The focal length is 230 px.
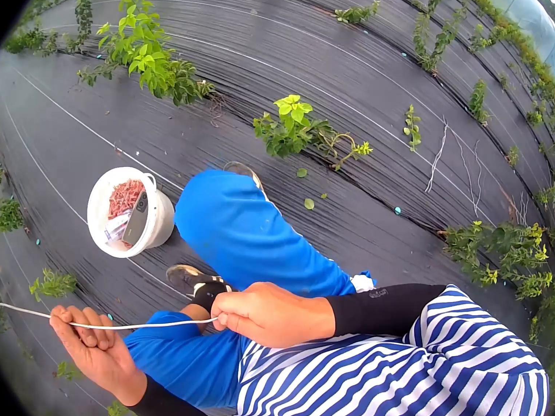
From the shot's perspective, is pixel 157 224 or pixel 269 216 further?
pixel 157 224

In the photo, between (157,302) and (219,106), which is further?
(219,106)

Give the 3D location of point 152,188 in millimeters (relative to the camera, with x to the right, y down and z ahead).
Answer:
(-338, -51, 535)

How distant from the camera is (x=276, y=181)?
0.782 m

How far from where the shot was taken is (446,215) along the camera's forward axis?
2.675 ft

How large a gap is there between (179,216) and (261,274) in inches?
5.83

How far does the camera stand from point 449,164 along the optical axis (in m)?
0.852

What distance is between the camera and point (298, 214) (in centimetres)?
78.4

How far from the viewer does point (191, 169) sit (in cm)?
75.4

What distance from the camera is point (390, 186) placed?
2.677ft

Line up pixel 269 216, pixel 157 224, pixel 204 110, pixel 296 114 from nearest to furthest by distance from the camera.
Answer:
pixel 269 216 → pixel 296 114 → pixel 157 224 → pixel 204 110

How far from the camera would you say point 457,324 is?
0.528ft

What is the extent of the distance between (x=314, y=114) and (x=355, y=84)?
0.311 m

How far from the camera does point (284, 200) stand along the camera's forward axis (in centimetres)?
77.9

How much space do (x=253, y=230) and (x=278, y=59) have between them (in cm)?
86.0

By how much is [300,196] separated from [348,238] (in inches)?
9.34

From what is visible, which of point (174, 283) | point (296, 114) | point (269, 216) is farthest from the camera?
point (174, 283)

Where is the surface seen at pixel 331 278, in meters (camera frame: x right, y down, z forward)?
(0.099, 0.131, 0.392)

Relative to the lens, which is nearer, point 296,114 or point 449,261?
point 296,114

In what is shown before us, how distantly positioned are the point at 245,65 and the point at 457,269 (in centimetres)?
132.4

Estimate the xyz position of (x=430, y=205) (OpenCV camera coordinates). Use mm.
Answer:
(666, -12, 820)

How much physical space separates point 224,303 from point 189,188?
0.174m

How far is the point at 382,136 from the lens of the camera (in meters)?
0.844
